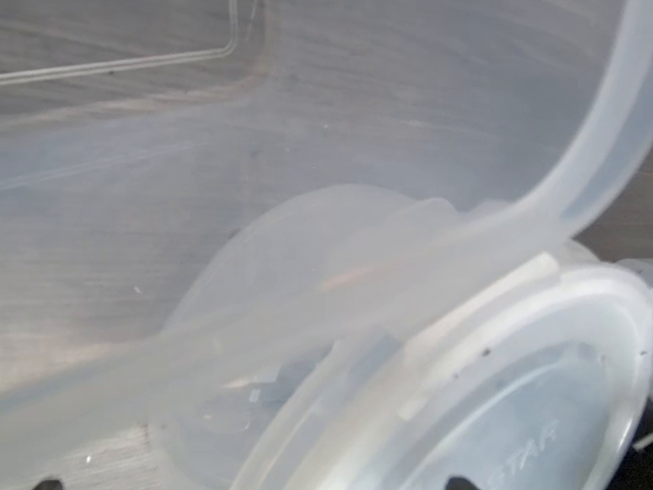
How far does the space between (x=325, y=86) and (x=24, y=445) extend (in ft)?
0.49

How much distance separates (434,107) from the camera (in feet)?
0.62

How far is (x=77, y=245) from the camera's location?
120mm

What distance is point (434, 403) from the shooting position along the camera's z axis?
10.9 centimetres

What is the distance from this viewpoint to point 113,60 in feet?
0.36

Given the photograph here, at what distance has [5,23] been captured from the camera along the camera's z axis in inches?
3.67

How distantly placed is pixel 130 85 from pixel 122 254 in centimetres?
4.6

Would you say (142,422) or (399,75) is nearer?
(142,422)

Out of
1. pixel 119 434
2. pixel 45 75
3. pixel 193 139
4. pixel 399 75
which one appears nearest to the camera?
pixel 45 75

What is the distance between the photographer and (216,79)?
0.425 feet

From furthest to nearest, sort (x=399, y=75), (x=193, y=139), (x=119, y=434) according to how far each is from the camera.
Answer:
(x=399, y=75), (x=119, y=434), (x=193, y=139)

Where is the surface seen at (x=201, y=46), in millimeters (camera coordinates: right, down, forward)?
(-36, -53, 124)

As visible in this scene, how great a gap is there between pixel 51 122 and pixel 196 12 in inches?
1.89

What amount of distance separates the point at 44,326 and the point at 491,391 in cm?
12.5

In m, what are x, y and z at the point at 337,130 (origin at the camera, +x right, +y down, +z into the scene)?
(0.003, -0.038, 0.163)

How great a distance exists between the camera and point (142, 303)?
5.48 inches

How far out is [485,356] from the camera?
0.12 m

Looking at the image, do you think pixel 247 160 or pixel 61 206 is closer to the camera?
pixel 61 206

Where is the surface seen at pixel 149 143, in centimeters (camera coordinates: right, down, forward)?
(-5.1, -2.8, 12.4)

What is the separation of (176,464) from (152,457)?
0.01 m

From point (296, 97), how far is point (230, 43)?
28 millimetres

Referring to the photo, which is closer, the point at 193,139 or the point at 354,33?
the point at 193,139

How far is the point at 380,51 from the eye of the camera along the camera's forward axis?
0.535 ft
